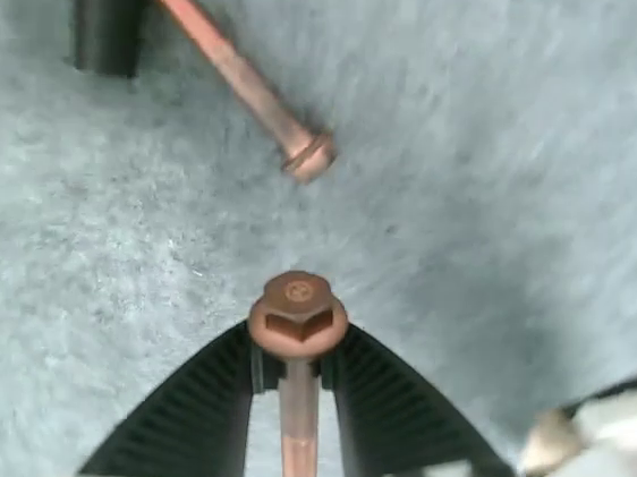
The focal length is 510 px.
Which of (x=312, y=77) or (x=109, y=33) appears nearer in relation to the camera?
(x=109, y=33)

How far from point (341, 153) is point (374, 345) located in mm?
82

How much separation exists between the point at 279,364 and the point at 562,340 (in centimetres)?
14.0

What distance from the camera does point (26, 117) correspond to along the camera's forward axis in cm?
17.2

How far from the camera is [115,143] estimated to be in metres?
0.18

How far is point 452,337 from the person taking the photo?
206mm

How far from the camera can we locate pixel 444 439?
0.282 feet

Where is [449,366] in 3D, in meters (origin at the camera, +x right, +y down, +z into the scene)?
(0.054, 0.053, 0.211)

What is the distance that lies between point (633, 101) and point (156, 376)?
206mm

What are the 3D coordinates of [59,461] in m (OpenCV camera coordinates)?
(-0.117, 0.101, 0.234)

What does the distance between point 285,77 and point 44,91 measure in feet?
0.26

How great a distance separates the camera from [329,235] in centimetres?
18.9

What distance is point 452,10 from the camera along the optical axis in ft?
0.52

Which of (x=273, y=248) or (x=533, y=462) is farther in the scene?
(x=533, y=462)

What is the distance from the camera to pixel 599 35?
0.528ft

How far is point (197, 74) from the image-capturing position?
0.17 metres

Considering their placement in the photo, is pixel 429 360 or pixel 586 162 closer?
pixel 586 162
